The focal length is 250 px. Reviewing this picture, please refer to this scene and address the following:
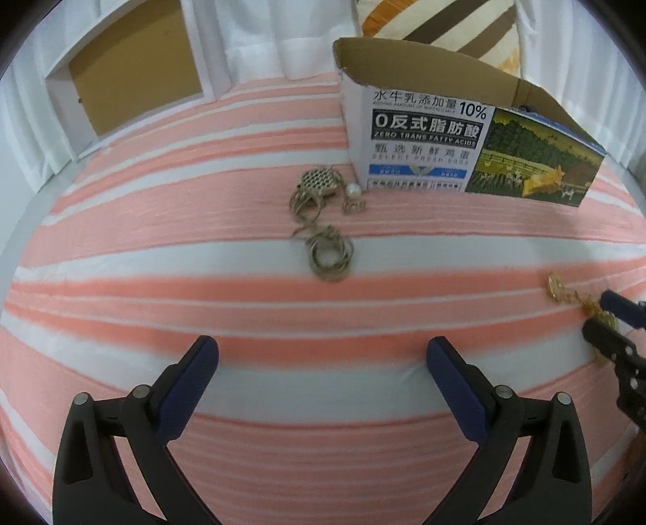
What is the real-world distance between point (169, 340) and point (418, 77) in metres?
0.38

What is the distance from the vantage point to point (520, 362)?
0.10 meters

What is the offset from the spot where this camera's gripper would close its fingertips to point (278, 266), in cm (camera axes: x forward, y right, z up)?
(1.1, -2.4, 3.5)

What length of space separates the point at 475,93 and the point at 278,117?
0.28m

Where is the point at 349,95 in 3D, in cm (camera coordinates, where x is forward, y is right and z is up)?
(13.8, 2.0, 11.4)

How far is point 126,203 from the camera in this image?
199mm

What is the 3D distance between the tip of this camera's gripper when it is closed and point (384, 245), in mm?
63

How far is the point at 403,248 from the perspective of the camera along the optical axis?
0.472 feet

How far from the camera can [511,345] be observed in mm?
103

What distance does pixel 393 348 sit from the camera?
11.1cm

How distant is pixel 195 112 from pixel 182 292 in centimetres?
37.5

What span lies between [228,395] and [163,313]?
2.58 inches

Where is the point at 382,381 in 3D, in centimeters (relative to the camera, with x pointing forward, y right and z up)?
(10.3, 2.8, -5.2)

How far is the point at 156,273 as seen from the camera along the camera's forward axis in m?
0.14

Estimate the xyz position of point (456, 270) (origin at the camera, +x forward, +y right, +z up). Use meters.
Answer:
(0.133, 0.081, -0.002)

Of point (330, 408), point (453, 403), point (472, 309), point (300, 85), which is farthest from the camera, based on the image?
point (300, 85)

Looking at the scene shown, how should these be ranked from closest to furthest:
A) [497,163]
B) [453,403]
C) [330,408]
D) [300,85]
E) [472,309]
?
[453,403]
[330,408]
[472,309]
[497,163]
[300,85]

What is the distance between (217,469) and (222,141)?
29.4 centimetres

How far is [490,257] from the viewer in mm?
136

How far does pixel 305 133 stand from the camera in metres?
0.23

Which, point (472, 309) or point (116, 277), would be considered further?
point (116, 277)

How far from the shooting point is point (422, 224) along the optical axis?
15.4 cm

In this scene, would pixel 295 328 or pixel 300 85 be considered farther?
pixel 300 85

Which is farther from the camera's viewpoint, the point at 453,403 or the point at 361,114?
the point at 361,114

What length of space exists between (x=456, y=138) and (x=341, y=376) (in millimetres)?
157

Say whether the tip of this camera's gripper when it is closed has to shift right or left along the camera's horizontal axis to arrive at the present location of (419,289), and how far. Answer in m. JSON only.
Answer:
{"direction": "right", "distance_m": 0.054}

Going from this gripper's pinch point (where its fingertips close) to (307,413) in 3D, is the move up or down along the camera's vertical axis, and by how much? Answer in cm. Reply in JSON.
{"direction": "down", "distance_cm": 3.0}
